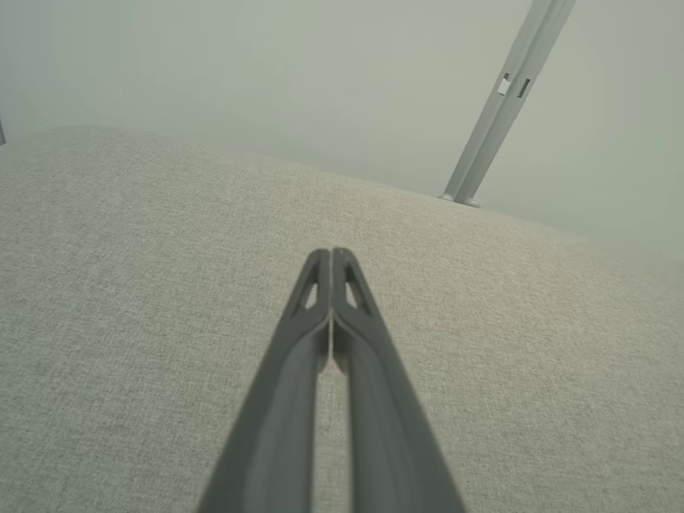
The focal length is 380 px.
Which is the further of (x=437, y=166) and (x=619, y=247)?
(x=437, y=166)

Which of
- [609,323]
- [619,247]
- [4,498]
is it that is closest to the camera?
[4,498]

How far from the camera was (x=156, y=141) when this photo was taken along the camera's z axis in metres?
0.424

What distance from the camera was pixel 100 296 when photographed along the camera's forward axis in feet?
0.751

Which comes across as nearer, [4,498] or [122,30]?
[4,498]

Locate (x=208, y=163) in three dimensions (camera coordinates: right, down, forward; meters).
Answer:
(-0.147, -0.103, 0.404)

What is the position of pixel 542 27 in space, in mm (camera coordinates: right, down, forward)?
(351, -401, 646)

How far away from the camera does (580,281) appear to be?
396mm

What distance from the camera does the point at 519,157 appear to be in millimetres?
793

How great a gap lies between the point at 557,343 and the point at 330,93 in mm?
578

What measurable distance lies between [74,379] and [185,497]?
0.279 feet

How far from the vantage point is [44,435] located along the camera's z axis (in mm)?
168

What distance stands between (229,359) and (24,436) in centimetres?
10.3

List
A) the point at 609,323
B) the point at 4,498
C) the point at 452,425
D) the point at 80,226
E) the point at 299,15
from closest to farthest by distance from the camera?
the point at 4,498 < the point at 452,425 < the point at 80,226 < the point at 609,323 < the point at 299,15

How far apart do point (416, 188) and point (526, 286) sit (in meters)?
0.496

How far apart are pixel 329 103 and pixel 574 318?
21.94 inches

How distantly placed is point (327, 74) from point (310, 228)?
0.458 meters

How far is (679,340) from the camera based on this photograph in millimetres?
358

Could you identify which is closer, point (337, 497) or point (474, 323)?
point (337, 497)

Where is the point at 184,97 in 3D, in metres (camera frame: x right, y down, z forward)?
(-0.304, -0.309, 0.694)

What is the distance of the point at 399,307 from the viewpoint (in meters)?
0.290

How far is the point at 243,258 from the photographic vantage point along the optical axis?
0.287 metres

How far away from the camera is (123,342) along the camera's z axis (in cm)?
21.1
